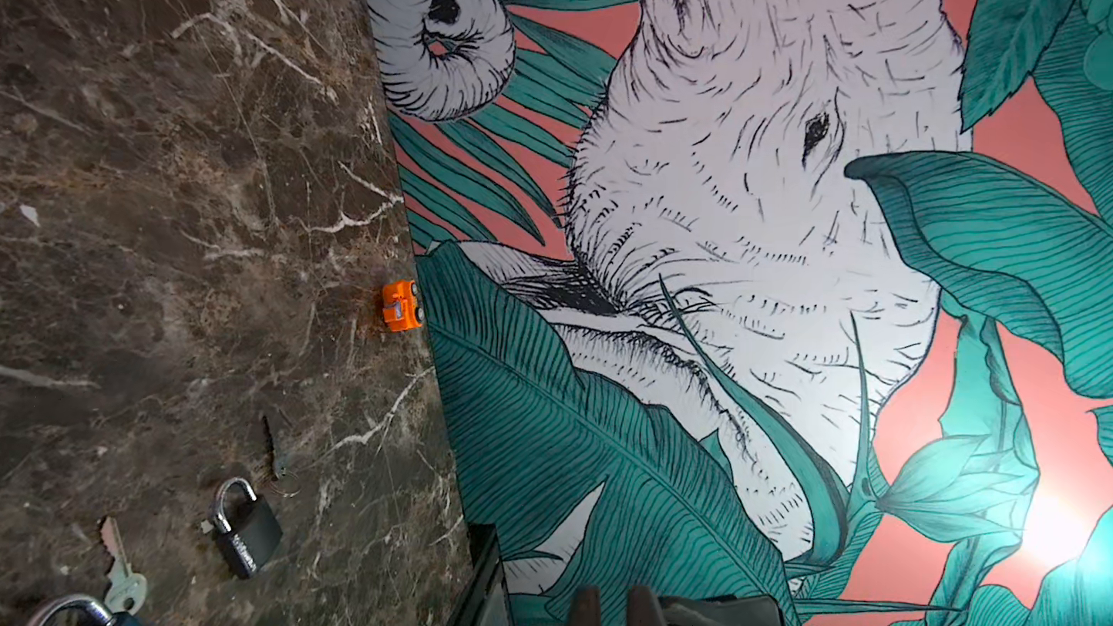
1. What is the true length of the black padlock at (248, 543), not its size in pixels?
4.8 centimetres
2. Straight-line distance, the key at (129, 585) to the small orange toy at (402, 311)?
27.6 centimetres
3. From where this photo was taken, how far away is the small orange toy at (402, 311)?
48.1 centimetres
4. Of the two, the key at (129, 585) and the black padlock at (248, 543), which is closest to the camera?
the key
